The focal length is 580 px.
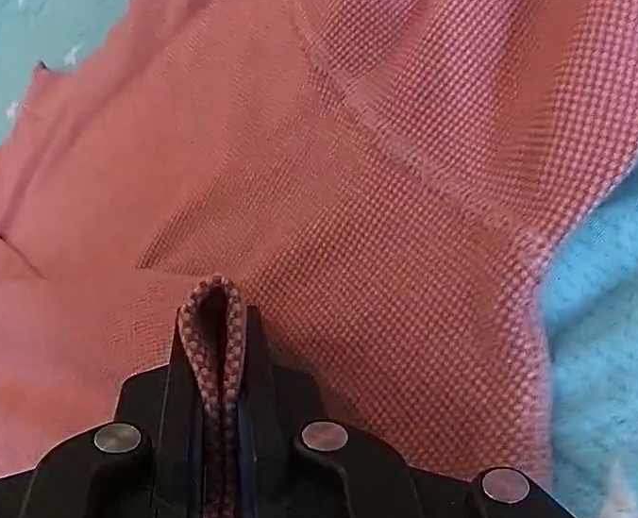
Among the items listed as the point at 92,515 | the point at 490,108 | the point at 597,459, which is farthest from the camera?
the point at 490,108

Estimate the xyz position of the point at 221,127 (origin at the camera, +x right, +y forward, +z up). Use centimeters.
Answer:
(-2.9, 16.9, 3.9)

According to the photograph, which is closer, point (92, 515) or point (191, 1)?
point (92, 515)

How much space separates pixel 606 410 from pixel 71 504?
8.5cm

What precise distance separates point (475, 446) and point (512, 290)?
2.7cm

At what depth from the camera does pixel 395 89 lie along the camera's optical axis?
0.423ft

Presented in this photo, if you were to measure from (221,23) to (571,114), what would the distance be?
0.130m

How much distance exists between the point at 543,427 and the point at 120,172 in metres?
0.172

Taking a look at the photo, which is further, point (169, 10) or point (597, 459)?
point (169, 10)

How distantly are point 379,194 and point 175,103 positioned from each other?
101 mm

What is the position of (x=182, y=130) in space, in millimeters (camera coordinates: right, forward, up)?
(-45, 184, 42)

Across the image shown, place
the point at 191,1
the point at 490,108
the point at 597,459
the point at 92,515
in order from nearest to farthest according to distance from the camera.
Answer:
the point at 92,515, the point at 597,459, the point at 490,108, the point at 191,1

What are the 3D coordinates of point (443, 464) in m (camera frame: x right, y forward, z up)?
(0.023, 0.097, -0.036)

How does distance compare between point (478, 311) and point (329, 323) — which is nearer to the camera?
point (478, 311)

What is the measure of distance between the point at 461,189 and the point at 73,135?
0.202m

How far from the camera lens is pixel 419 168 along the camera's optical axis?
12.0 centimetres

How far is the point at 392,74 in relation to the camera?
0.427 feet

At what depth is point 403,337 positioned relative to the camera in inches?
4.34

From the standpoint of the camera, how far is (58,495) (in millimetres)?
67

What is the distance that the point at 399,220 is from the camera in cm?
12.0

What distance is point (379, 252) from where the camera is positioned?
0.395 ft

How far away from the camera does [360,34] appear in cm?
13.8

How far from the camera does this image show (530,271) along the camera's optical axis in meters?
0.096
